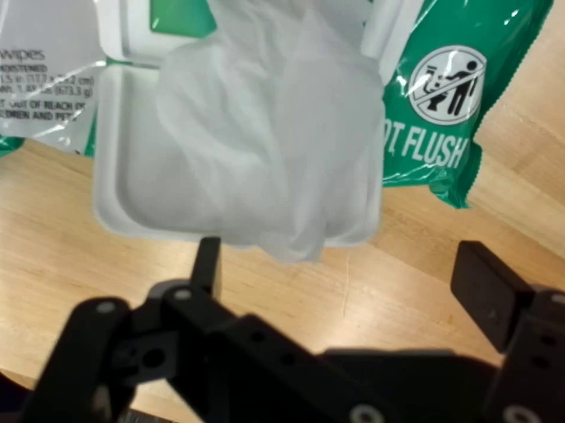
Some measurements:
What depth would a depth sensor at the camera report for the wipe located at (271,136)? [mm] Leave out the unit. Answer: 144
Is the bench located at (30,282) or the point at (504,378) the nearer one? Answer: point at (504,378)
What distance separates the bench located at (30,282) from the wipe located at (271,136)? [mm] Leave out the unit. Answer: 195
